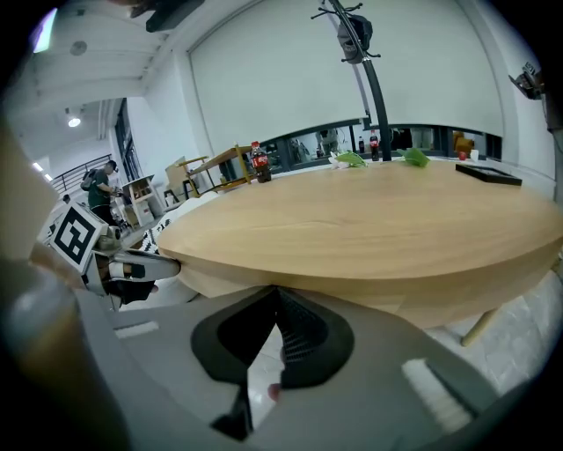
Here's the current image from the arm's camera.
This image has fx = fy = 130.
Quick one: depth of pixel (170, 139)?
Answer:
57.6 inches.
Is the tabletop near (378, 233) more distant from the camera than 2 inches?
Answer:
Yes.
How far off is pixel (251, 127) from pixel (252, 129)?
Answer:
1.2 inches.
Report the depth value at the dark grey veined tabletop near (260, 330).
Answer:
Not in view.
